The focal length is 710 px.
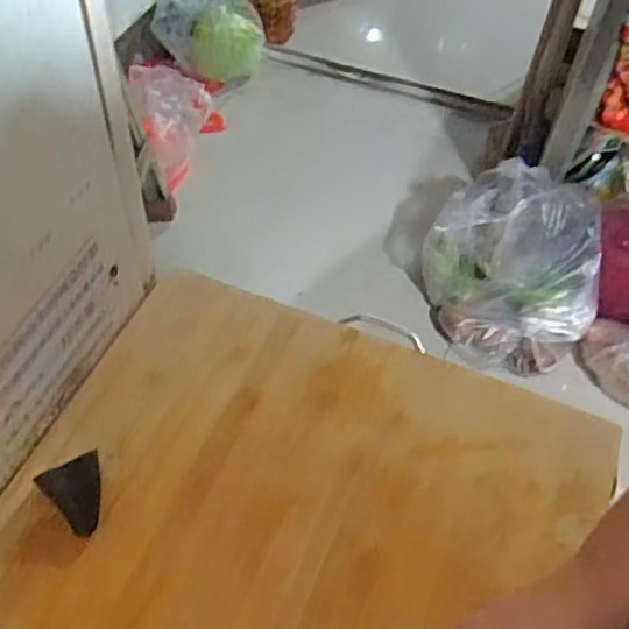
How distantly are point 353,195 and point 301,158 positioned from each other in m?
0.168

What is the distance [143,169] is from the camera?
1.461 metres

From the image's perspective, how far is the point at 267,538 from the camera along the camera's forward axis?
472 mm

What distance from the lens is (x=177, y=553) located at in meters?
0.461

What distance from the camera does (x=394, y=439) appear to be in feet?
1.711

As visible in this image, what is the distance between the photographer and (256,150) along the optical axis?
1840mm

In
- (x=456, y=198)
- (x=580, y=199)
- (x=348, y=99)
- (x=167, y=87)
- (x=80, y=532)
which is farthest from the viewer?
(x=348, y=99)

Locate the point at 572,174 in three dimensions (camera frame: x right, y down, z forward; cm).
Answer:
(52.3, -28.5, 146.3)

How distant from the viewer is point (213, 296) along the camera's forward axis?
597mm

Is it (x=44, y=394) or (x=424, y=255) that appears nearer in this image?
(x=44, y=394)

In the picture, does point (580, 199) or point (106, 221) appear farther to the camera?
point (580, 199)

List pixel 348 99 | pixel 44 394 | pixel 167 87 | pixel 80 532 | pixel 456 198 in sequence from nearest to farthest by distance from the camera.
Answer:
pixel 80 532
pixel 44 394
pixel 456 198
pixel 167 87
pixel 348 99

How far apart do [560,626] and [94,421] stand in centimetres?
33.3

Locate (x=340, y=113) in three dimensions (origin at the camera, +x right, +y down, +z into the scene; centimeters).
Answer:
(6.9, -52.9, 188.7)

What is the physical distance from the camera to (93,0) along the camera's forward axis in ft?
1.368

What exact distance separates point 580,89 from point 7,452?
1.205 metres

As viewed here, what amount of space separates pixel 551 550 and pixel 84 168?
1.299 feet

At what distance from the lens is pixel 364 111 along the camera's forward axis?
189.2 centimetres

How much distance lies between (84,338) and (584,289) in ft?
3.467

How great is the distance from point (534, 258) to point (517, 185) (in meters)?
0.142

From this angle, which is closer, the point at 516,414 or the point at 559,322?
the point at 516,414

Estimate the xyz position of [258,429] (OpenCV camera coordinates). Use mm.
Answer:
(-42, 85, 525)

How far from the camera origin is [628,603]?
368 mm
